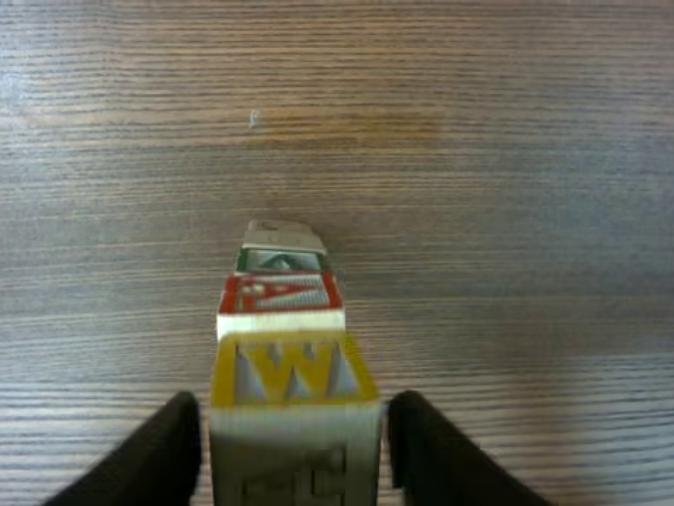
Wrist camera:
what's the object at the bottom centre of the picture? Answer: it's a pale toy block with a yellow-framed letter w on top.
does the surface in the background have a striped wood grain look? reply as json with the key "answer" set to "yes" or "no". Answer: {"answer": "yes"}
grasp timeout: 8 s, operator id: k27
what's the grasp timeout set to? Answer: 8 s
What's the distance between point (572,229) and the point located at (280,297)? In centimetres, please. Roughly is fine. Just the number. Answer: 18
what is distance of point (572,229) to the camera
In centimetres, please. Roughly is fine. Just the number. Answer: 24
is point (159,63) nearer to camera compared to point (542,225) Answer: Yes
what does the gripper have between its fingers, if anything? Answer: it has a letter block with a yellow top between its two black fingers.
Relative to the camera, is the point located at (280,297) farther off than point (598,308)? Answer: No
